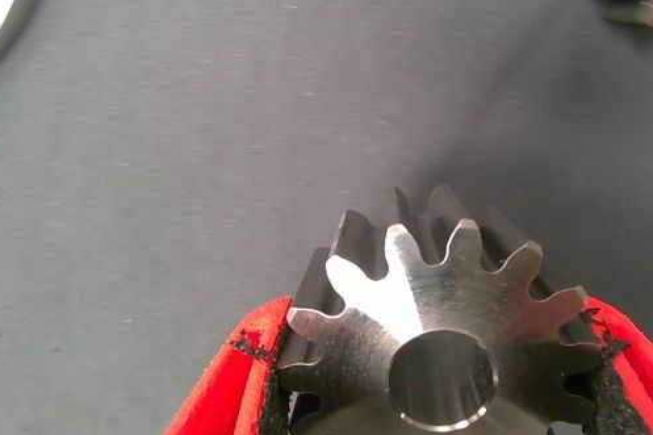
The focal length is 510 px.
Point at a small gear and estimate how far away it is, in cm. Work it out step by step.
Position in the image: (431, 367)
Edges: (287, 344), (599, 344)
Span in the image = 599 − 287 = 312 px
Actual span ≈ 4.9 cm
Distance from the camera = focal length × actual span ÷ span in the image = 510 × 4.9 ÷ 312 = 8.0 cm
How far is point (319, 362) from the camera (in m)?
0.07
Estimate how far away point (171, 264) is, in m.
0.16
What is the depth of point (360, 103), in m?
0.14
